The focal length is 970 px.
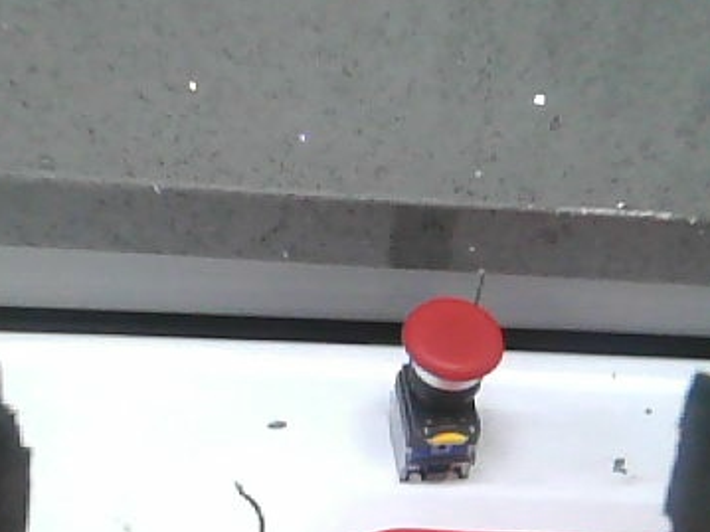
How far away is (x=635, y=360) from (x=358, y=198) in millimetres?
171

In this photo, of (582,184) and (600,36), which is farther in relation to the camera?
(600,36)

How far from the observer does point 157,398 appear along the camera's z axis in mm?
431

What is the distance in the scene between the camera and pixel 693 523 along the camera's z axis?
0.327 feet

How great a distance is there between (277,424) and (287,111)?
0.454 ft

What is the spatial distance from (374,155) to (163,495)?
165 mm

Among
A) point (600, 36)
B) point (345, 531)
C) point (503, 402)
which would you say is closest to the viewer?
point (345, 531)

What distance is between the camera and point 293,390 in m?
0.44

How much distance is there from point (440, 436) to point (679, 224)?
0.13m

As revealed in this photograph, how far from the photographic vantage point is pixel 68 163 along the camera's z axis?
1.285 ft

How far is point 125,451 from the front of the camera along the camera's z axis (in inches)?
16.14

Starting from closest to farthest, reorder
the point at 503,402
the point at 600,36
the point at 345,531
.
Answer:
the point at 345,531, the point at 503,402, the point at 600,36

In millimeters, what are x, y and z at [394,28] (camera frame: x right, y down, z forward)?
(21, -123, 497)

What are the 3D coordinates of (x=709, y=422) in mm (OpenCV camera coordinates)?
(35, 15, 98)

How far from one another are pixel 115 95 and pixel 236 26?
0.277ft

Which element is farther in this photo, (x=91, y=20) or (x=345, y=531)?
(x=91, y=20)

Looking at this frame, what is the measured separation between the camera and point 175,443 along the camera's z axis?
0.41 metres

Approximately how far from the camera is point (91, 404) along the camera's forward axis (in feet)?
1.40

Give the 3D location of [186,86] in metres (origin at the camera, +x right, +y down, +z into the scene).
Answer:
(-0.077, -0.082, 0.440)

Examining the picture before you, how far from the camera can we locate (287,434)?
0.42m

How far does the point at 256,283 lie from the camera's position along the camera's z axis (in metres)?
0.44

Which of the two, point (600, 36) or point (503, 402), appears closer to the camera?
point (503, 402)

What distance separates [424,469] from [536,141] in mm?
153
